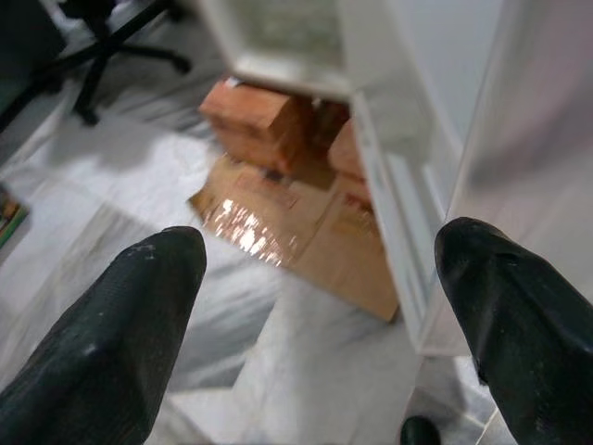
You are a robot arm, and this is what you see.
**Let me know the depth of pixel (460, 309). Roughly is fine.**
~0.09 m

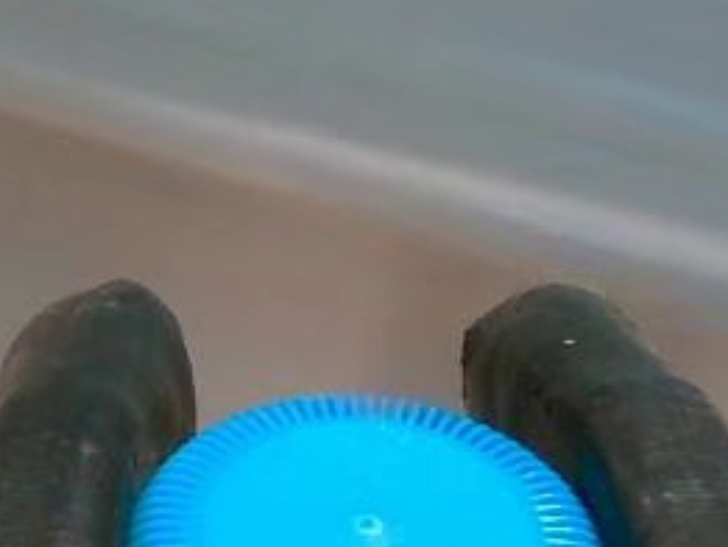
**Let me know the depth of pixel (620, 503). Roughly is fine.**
~0.07 m

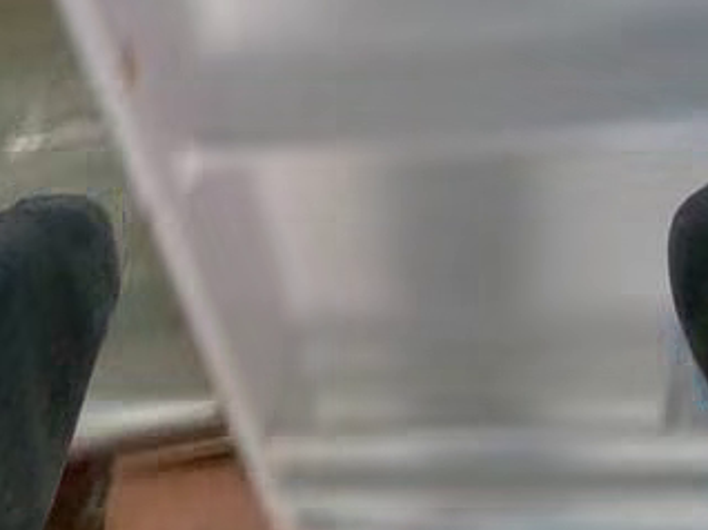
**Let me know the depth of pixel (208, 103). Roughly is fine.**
~0.39 m

